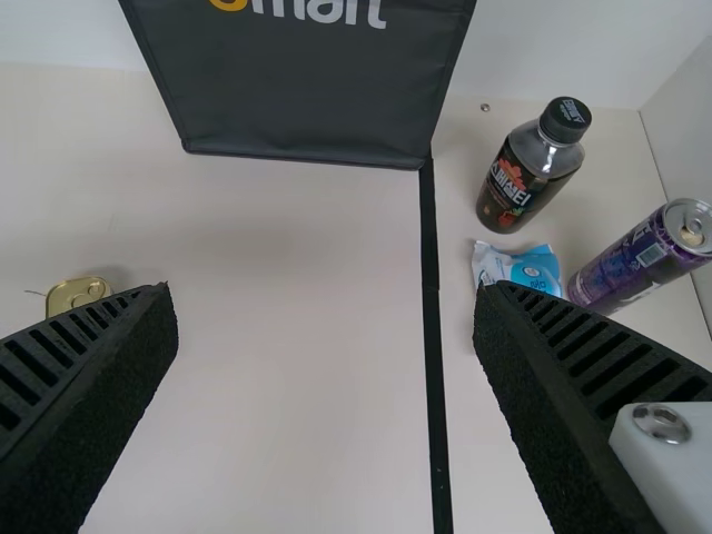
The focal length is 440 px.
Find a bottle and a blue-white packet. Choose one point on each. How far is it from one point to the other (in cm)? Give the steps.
Bottle: pixel (530, 166), depth: about 40.9 cm
Blue-white packet: pixel (518, 268), depth: about 43.0 cm
Offset across the image: about 9.6 cm
Depth offset = 43.0 - 40.9 = 2.1 cm
Straight-line distance = sqrt(offset across the image^2 + depth offset^2) = sqrt(9.6^2 + 2.1^2) = 9.8 cm
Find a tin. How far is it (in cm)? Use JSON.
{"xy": [76, 293], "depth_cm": 39.7}
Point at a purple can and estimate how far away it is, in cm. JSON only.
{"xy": [640, 261], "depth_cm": 37.9}
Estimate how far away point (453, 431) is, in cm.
41.4
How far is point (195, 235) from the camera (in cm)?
48.3
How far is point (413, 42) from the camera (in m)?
0.39
